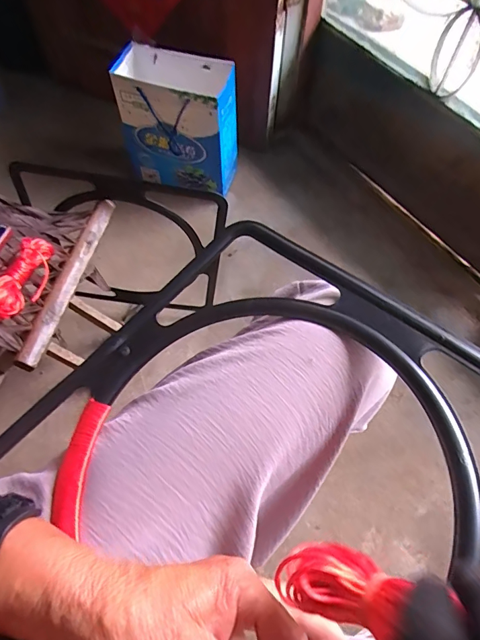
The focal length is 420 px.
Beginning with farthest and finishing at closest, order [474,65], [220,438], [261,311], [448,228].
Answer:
[448,228] → [474,65] → [261,311] → [220,438]

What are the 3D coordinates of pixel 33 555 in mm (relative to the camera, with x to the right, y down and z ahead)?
(-108, 124, 220)

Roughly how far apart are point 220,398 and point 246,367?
0.03 m

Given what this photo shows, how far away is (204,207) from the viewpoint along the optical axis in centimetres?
68.2

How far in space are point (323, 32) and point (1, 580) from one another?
1.09 metres

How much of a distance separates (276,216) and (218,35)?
43.0 cm

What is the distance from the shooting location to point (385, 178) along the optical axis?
1.01 metres

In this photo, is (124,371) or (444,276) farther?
(444,276)

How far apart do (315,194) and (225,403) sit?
882 mm

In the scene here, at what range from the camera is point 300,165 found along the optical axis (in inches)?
41.80

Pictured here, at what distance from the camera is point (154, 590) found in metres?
0.21

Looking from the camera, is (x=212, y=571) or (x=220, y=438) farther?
(x=220, y=438)

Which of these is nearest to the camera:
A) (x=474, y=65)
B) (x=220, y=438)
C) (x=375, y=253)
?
(x=220, y=438)

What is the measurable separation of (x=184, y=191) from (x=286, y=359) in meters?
0.44

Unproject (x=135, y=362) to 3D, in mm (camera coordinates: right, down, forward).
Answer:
(-82, 34, 330)

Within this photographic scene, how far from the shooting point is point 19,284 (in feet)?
1.90

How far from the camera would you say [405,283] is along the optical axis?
1.02 m

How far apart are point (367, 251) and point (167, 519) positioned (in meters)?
0.93

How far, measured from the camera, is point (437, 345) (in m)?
0.29

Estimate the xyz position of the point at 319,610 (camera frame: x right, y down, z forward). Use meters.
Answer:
(0.039, 0.140, 0.203)

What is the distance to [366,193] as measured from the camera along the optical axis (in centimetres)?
103.6

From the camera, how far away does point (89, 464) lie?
0.977 feet

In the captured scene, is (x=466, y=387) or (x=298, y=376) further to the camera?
(x=466, y=387)
